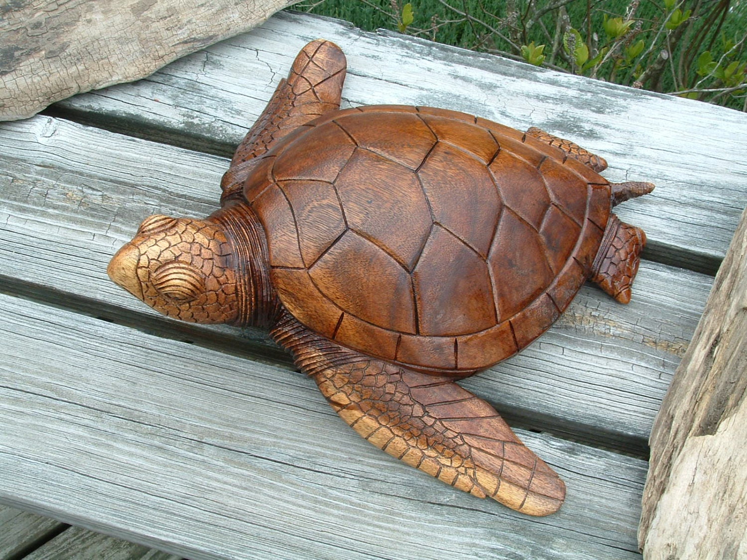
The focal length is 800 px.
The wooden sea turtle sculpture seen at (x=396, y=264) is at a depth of 54.1 cm.
